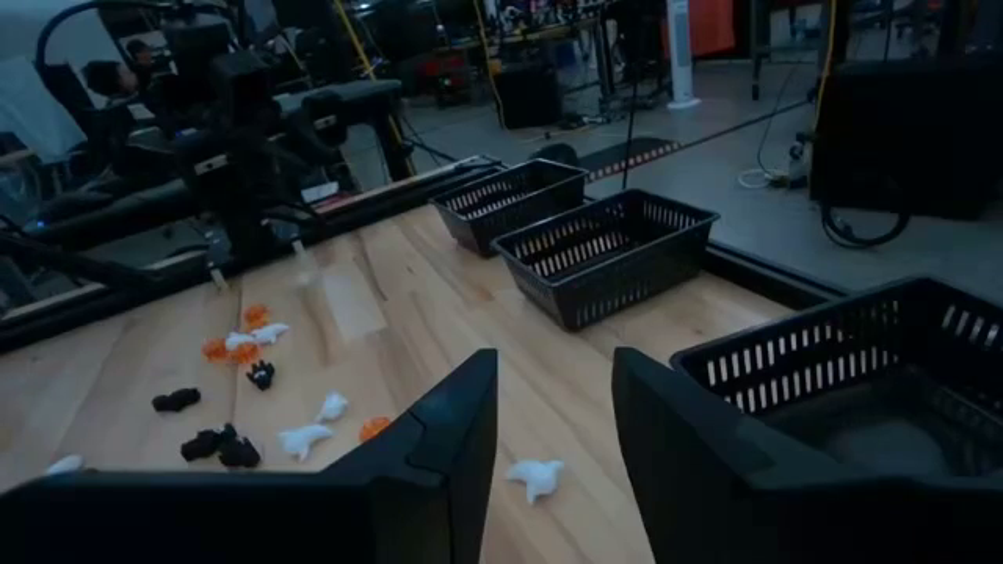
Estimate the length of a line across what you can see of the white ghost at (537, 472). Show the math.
Real size ~ 2.3 cm
Edge pixels: (526, 460), (553, 490)
Size in pixels = sqrt((553 - 526)**2 + (490 - 460)**2) = 40 px
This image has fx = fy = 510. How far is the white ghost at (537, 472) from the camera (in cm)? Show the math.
Distance = focal length * real size / size in pixels = 510 * 2.3 / 40 = 29.3 cm
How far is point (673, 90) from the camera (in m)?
3.991
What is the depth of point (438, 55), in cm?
471.3
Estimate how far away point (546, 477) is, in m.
0.276
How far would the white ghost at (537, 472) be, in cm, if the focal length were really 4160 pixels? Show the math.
Distance = focal length * real size / size in pixels = 4160 * 2.3 / 40 = 239.2 cm
